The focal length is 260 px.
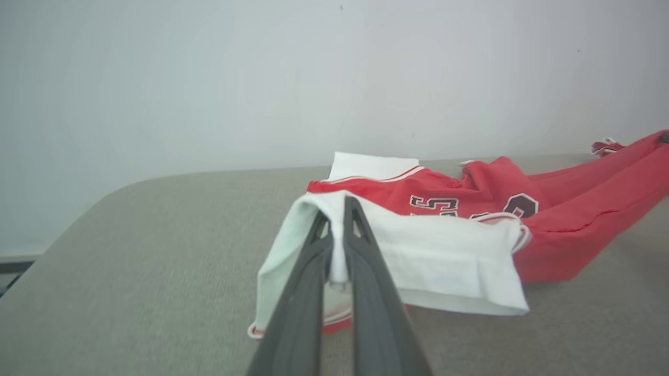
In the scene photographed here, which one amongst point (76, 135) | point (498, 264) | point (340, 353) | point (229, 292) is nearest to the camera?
point (498, 264)

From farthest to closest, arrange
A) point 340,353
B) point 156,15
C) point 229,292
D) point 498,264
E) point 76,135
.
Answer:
1. point 76,135
2. point 156,15
3. point 229,292
4. point 340,353
5. point 498,264

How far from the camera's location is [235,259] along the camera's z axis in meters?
0.26

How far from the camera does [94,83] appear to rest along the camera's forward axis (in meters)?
0.46

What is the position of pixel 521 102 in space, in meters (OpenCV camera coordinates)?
(0.458, -0.236, 0.609)

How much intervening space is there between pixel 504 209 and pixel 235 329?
31.6 centimetres

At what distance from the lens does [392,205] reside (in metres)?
0.30

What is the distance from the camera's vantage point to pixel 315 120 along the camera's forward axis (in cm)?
55.4

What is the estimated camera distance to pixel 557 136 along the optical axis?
677 mm

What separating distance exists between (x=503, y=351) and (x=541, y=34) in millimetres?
670

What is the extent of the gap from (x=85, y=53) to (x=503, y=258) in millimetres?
675

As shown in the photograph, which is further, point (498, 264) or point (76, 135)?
point (76, 135)

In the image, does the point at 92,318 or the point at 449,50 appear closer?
the point at 92,318

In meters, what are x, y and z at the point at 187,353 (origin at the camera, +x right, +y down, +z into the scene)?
(-0.111, 0.117, 0.186)

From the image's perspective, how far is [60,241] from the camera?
0.995ft

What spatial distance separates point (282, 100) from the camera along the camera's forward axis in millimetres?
522

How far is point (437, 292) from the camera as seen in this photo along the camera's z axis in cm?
12.0

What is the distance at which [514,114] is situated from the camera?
623 mm

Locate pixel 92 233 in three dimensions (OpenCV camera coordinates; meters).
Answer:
(-0.305, 0.043, 0.308)

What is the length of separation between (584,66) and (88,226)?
1.03 metres

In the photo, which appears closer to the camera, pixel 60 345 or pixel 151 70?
pixel 60 345

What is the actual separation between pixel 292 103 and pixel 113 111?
13.80 inches

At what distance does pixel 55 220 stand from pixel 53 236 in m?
0.05
